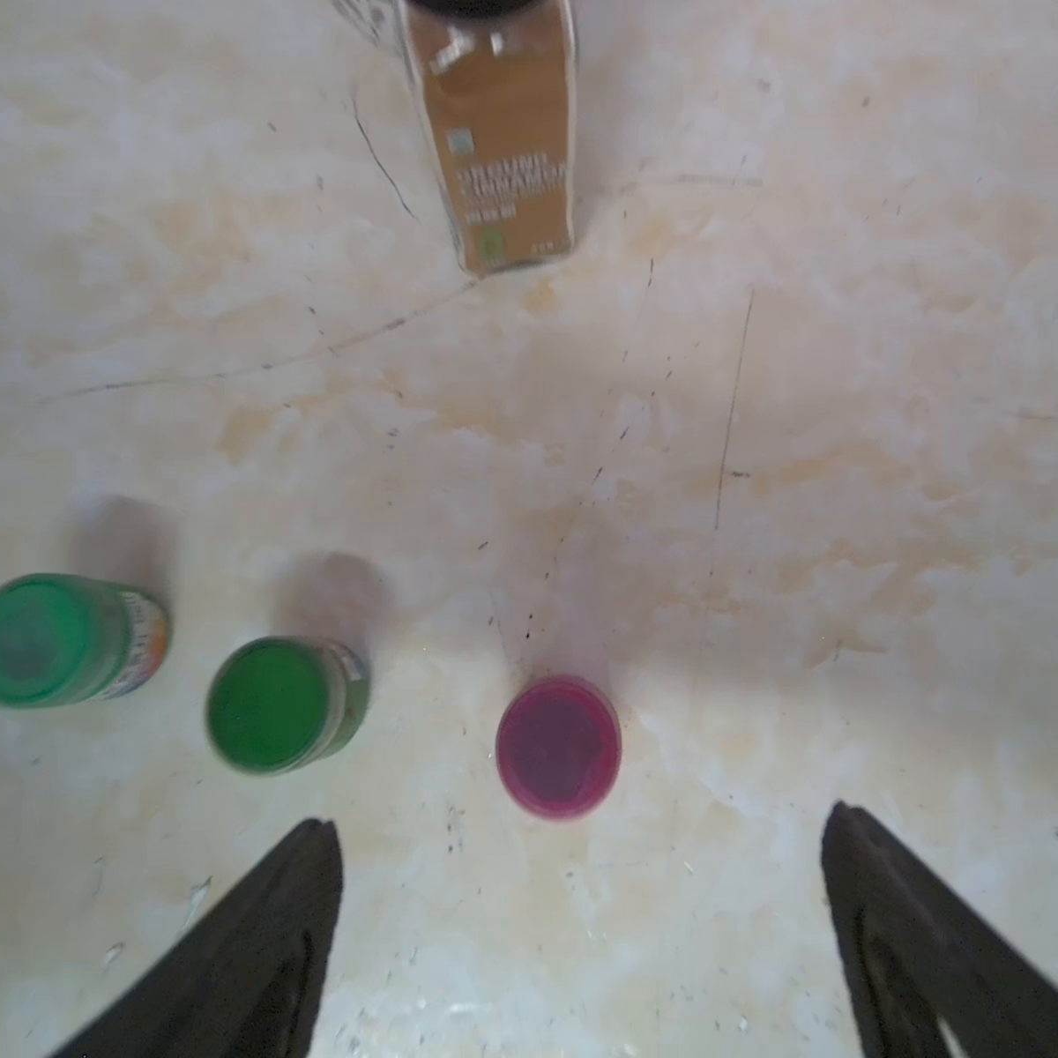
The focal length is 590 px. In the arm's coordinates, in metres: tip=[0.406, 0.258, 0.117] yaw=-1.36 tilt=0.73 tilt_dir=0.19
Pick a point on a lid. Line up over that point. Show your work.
Lid: at (561, 740)
Where the gripper would land: (576, 788)
Offset right in the image ≈ -0.004 m
Offset up in the image ≈ 0.010 m
Image right, in the arm's axes = (cos(yaw), sin(yaw)) = (cos(-1.36), sin(-1.36)) = (0.209, -0.978)
Image up, in the arm's axes = (-sin(yaw), cos(yaw)) = (0.978, 0.209)
Move = offset right * image right + offset up * image up = -0.004 * (0.209, -0.978) + 0.010 * (0.978, 0.209) = (0.009, 0.006) m
New position = tip + move = (0.406, 0.258) + (0.009, 0.006) = (0.415, 0.264) m
Length of the move = sqrt(0.009^2 + 0.006^2) = 0.011 m
Lined up before moving (within 0.02 m)? 0.011 < 0.02, so yes
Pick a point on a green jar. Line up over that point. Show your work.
Green jar: at (67, 637)
Where the gripper would land: (576, 788)
Offset right in the image ≈ -0.133 m
Offset up in the image ≈ 0.033 m
Image right, in the arm's axes = (cos(yaw), sin(yaw)) = (cos(-1.36), sin(-1.36)) = (0.209, -0.978)
Image up, in the arm's axes = (-sin(yaw), cos(yaw)) = (0.978, 0.209)
Move = offset right * image right + offset up * image up = -0.133 * (0.209, -0.978) + 0.033 * (0.978, 0.209) = (0.004, 0.137) m
New position = tip + move = (0.406, 0.258) + (0.004, 0.137) = (0.410, 0.395) m
Length of the move = sqrt(0.004^2 + 0.137^2) = 0.137 m
Lined up before moving (within 0.02 m)? 0.137 >= 0.02, so no
